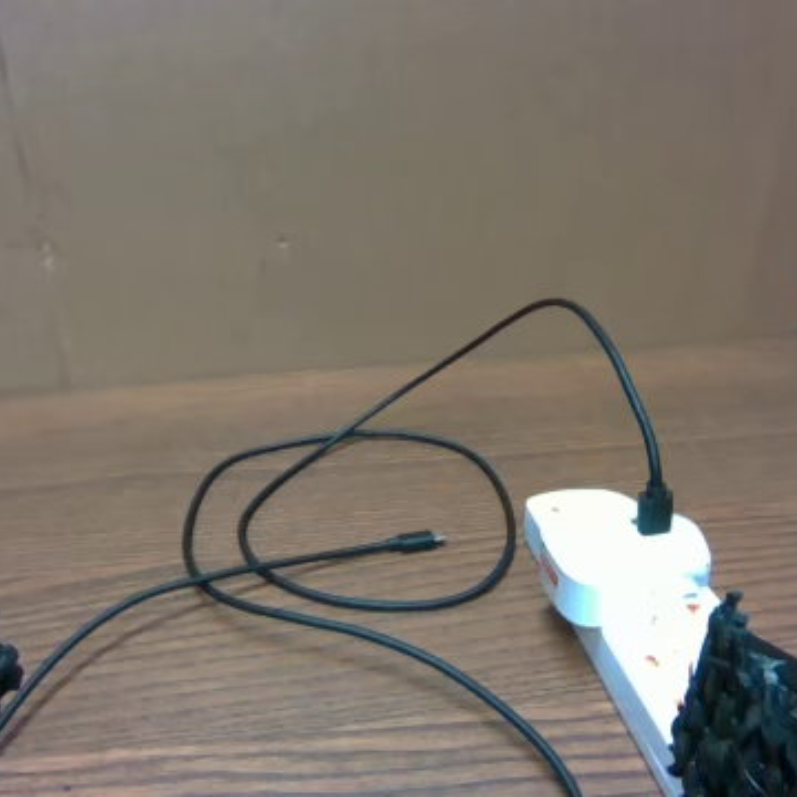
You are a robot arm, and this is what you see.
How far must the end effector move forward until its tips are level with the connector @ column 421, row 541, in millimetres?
259 mm
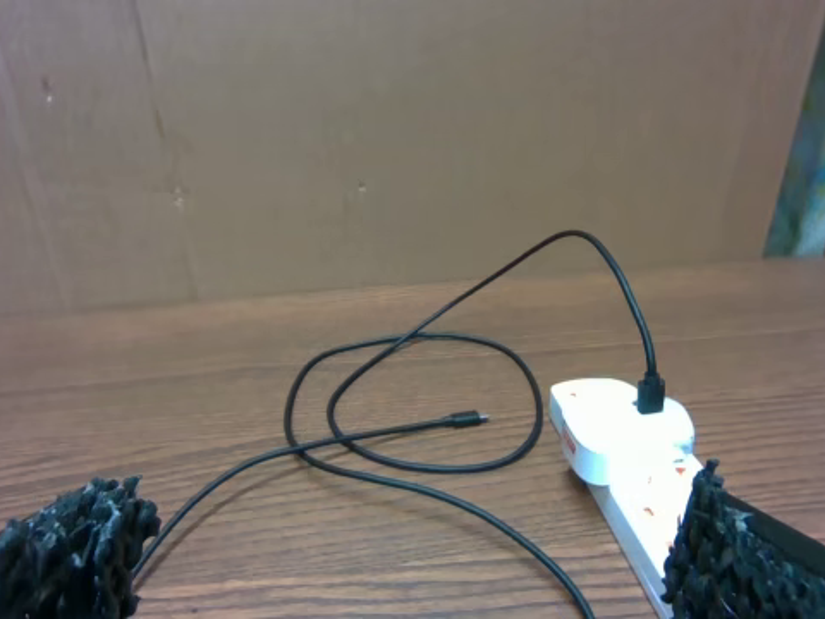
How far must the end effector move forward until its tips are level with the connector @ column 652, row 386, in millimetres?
191 mm
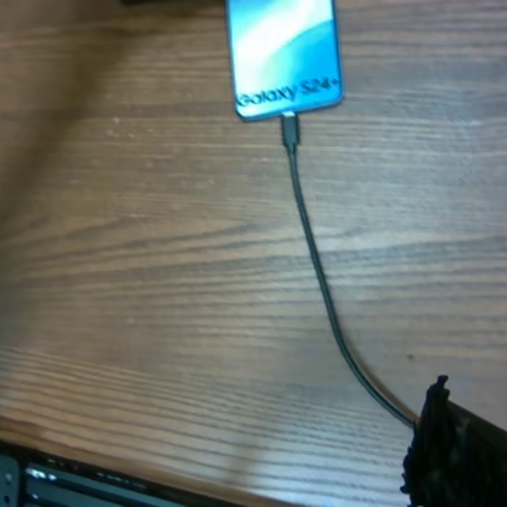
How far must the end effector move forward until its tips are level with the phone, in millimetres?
284 mm
